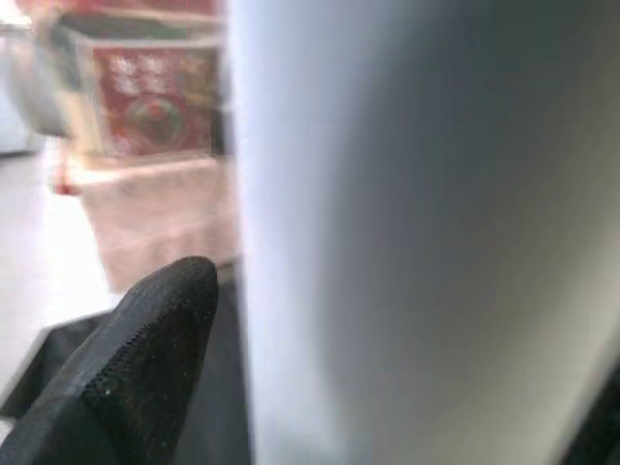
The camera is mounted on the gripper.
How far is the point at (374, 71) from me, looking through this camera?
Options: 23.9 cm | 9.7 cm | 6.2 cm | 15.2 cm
6.2 cm
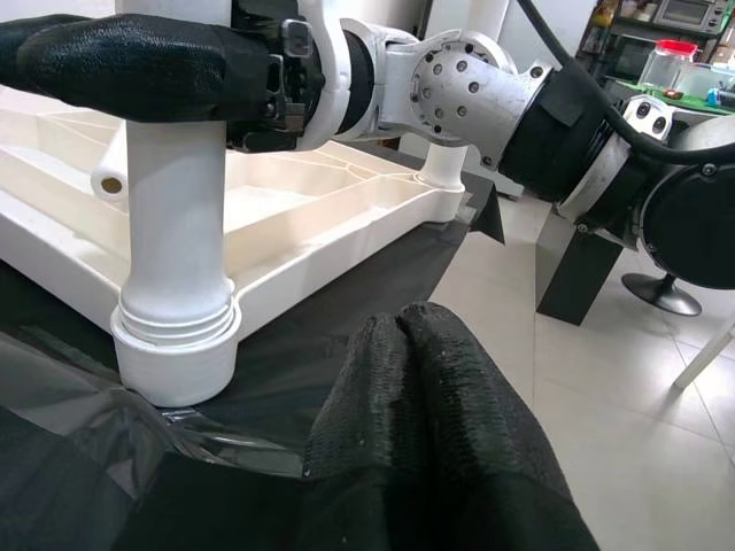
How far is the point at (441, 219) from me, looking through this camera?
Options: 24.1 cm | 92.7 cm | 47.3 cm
47.3 cm
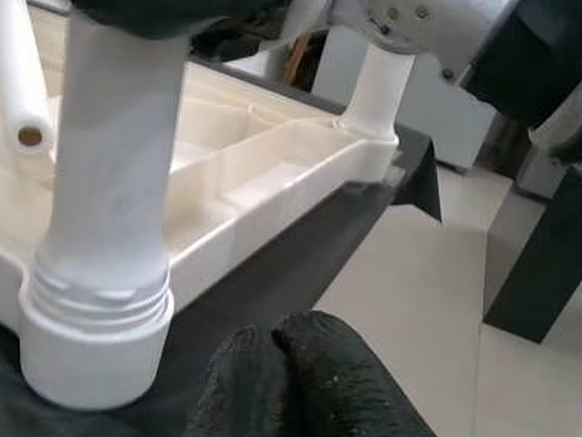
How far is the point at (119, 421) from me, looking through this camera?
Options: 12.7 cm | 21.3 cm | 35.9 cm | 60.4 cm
21.3 cm
